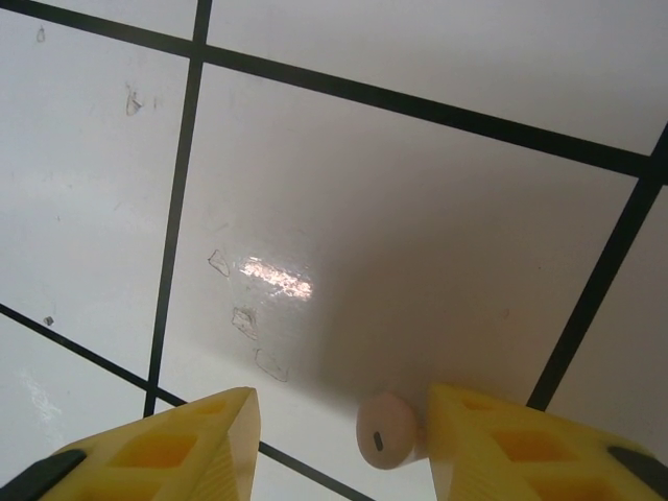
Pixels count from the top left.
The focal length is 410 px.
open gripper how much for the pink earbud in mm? 16 mm
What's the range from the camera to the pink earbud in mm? 98 mm
